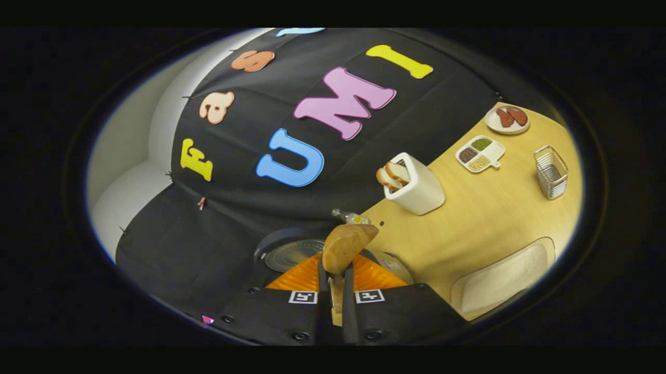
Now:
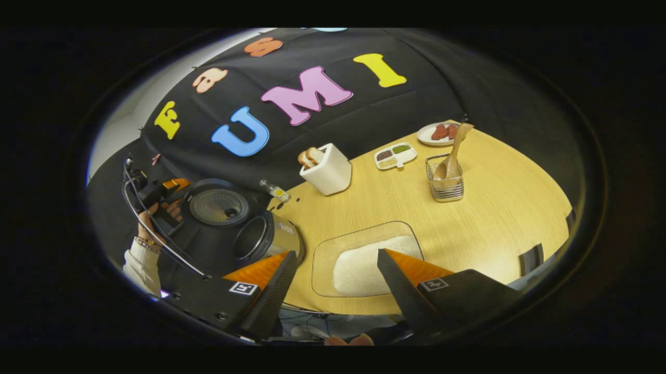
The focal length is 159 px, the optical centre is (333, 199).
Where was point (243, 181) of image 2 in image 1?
[309, 212]
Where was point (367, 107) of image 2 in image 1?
[417, 104]
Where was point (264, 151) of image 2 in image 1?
[324, 176]
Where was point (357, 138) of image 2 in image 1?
[420, 140]
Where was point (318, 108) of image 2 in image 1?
[367, 114]
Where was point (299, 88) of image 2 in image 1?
[333, 95]
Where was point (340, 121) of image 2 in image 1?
[396, 125]
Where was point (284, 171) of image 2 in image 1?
[352, 193]
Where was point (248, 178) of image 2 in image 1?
[314, 209]
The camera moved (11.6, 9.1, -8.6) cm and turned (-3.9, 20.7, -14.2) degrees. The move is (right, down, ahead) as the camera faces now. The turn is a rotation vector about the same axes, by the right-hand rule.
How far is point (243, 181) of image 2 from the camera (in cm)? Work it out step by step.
Same point in image 1: (309, 212)
Lens distortion: too large to triangulate
Estimated depth ≈ 88.8 cm
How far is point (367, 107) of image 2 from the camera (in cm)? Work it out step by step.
Same point in image 1: (417, 104)
Lens distortion: too large to triangulate
Estimated depth ≈ 62.0 cm
